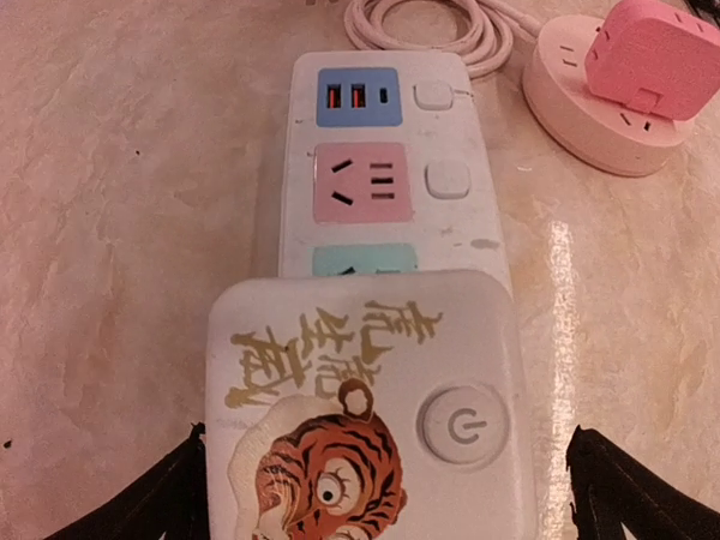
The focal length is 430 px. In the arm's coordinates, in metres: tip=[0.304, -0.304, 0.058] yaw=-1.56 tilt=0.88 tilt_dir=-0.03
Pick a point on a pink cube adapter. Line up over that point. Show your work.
Pink cube adapter: at (657, 54)
Where the gripper would land: (390, 462)
Error right in the image ≈ 0.116 m
Error up in the image ≈ 0.141 m
Image right, in the arm's axes = (cos(yaw), sin(yaw)) = (cos(-1.56), sin(-1.56)) = (0.011, -1.000)
Image up, in the arm's axes = (-sin(yaw), cos(yaw)) = (1.000, 0.011)
Move = error right × image right + error up × image up = 0.116 × (0.011, -1.000) + 0.141 × (1.000, 0.011) = (0.142, -0.114) m
Target = tip + move = (0.304, -0.304) + (0.142, -0.114) = (0.446, -0.418) m
Distance to move = √(0.142² + (-0.114)²) = 0.182 m
Lined up before moving (within 0.02 m)? 0.182 ≥ 0.02, so no
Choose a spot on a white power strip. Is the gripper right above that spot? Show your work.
White power strip: at (384, 168)
Where the gripper would land: (390, 462)
Error right in the image ≈ 0.001 m
Error up in the image ≈ 0.097 m
Image right, in the arm's axes = (cos(yaw), sin(yaw)) = (cos(-1.56), sin(-1.56)) = (0.011, -1.000)
Image up, in the arm's axes = (-sin(yaw), cos(yaw)) = (1.000, 0.011)
Move = error right × image right + error up × image up = 0.001 × (0.011, -1.000) + 0.097 × (1.000, 0.011) = (0.097, 0.000) m
Target = tip + move = (0.304, -0.304) + (0.097, 0.000) = (0.401, -0.304) m
Distance to move = √(0.097² + 0.000²) = 0.097 m
Lined up (within 0.02 m)? 0.097 ≥ 0.02, so no
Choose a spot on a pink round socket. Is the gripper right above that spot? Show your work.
Pink round socket: at (601, 114)
Where the gripper would land: (390, 462)
Error right in the image ≈ 0.103 m
Error up in the image ≈ 0.137 m
Image right, in the arm's axes = (cos(yaw), sin(yaw)) = (cos(-1.56), sin(-1.56)) = (0.011, -1.000)
Image up, in the arm's axes = (-sin(yaw), cos(yaw)) = (1.000, 0.011)
Move = error right × image right + error up × image up = 0.103 × (0.011, -1.000) + 0.137 × (1.000, 0.011) = (0.138, -0.101) m
Target = tip + move = (0.304, -0.304) + (0.138, -0.101) = (0.442, -0.405) m
Distance to move = √(0.138² + (-0.101)²) = 0.171 m
Lined up (within 0.02 m)? 0.171 ≥ 0.02, so no
